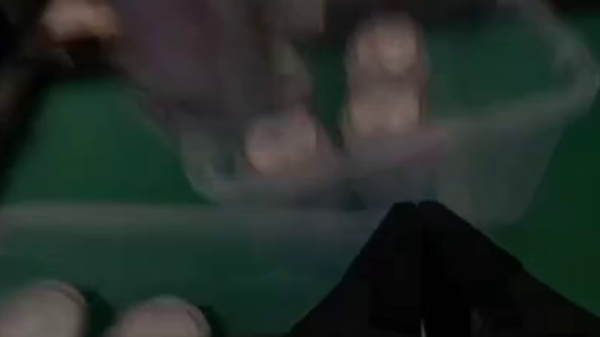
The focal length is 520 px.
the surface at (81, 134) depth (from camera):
56 cm
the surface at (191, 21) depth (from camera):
17 cm
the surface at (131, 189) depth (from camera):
50 cm
